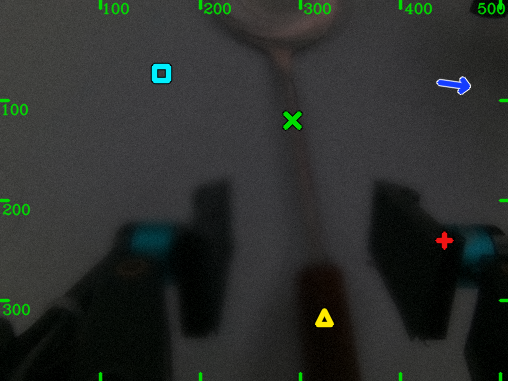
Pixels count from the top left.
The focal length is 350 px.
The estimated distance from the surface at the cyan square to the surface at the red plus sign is 6.3 in.
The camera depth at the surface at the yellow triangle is 4.6 in.
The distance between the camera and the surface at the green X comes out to 6.9 in.
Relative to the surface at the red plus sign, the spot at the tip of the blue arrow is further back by 5.2 in.
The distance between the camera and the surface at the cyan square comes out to 7.1 in.
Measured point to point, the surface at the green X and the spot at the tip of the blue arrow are 4.5 in apart.
